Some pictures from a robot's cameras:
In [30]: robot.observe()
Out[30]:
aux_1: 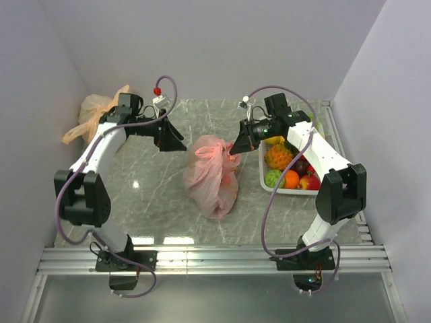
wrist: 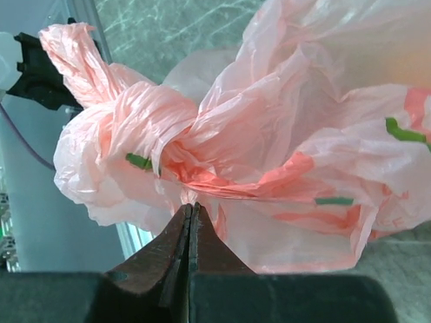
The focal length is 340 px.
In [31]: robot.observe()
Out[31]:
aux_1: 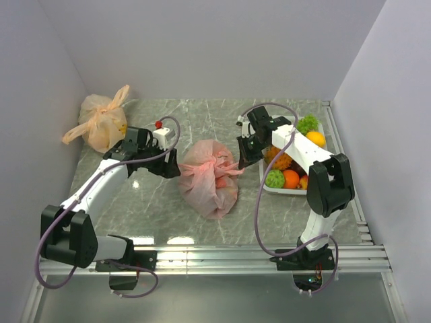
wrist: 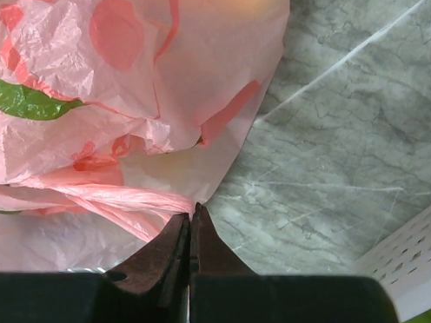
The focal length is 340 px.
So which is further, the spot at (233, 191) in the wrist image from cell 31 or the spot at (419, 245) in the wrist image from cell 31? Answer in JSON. {"answer": "spot at (233, 191) in the wrist image from cell 31"}
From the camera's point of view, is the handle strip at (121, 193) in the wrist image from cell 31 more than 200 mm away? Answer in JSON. {"answer": false}
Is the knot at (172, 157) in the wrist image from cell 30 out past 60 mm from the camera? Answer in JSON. {"answer": true}
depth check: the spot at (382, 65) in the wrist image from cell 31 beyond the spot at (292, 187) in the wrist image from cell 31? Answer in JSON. {"answer": false}
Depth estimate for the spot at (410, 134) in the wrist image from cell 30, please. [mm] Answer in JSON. {"answer_mm": 144}
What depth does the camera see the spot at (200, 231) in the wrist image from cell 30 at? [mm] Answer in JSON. {"answer_mm": 110}
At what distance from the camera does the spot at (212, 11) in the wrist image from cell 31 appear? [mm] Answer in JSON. {"answer_mm": 153}
